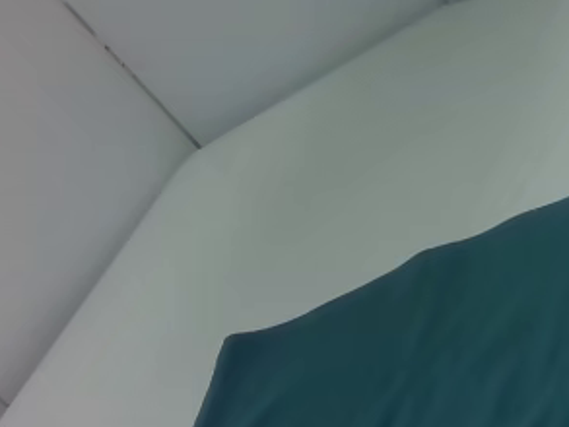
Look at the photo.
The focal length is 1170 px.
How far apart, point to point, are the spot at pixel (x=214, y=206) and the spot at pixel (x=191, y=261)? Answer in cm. 9.3
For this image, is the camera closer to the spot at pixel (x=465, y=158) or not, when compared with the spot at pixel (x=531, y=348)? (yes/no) no
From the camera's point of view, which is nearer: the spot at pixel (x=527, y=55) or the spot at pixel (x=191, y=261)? spot at pixel (x=527, y=55)
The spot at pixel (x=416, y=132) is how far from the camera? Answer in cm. 90.0
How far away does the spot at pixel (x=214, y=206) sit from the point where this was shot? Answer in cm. 113.4
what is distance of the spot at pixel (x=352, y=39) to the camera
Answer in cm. 117.3
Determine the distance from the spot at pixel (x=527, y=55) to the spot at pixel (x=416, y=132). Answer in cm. 10.3
